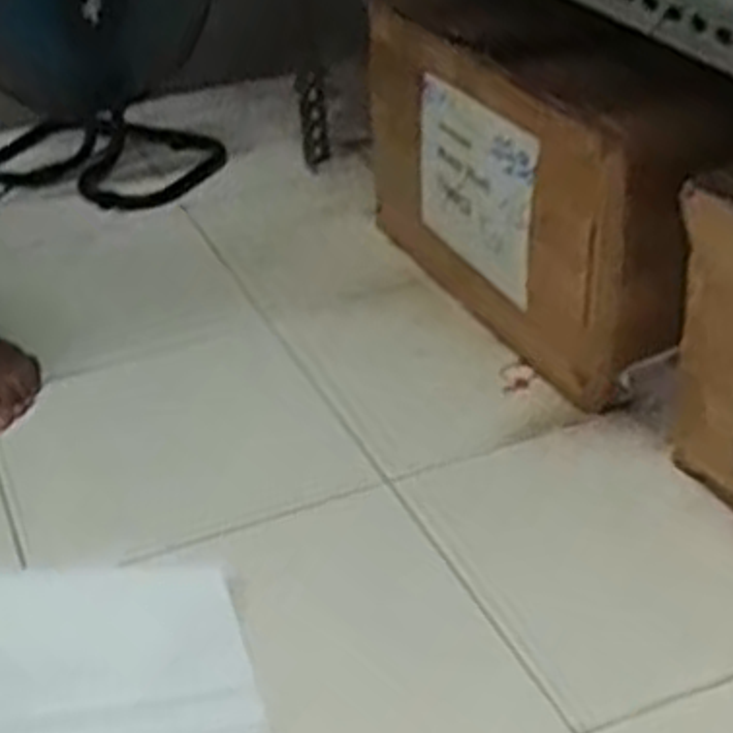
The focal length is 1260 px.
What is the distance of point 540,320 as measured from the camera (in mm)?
1137

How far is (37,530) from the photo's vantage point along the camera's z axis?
105.3 centimetres

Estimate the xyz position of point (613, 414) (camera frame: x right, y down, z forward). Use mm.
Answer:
(220, 43, 1132)

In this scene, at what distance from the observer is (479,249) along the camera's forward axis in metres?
1.231

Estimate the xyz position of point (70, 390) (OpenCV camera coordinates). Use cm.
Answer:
(-28.9, 2.3, 121.2)

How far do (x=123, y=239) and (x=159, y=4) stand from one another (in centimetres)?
31.1

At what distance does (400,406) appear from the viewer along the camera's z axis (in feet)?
3.728

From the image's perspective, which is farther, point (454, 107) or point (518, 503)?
point (454, 107)

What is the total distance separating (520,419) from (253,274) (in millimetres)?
399

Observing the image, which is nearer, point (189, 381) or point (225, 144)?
point (189, 381)

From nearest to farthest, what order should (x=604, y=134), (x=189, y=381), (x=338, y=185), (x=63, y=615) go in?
1. (x=63, y=615)
2. (x=604, y=134)
3. (x=189, y=381)
4. (x=338, y=185)

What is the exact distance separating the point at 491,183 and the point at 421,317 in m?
0.165

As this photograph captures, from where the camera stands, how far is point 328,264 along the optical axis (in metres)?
1.384

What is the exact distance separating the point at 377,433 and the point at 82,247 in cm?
62.3

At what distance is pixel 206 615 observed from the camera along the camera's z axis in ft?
3.049

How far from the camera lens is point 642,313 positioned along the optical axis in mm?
1056

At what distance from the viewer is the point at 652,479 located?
110.4 centimetres

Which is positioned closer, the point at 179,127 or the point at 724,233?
the point at 724,233

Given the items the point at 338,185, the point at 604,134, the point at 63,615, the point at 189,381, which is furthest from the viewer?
the point at 338,185

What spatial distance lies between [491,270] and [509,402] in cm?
16.0

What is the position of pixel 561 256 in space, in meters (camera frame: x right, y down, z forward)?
(0.165, -0.093, 1.089)

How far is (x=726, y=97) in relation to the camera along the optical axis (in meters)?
0.912

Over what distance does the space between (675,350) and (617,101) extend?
0.204 metres
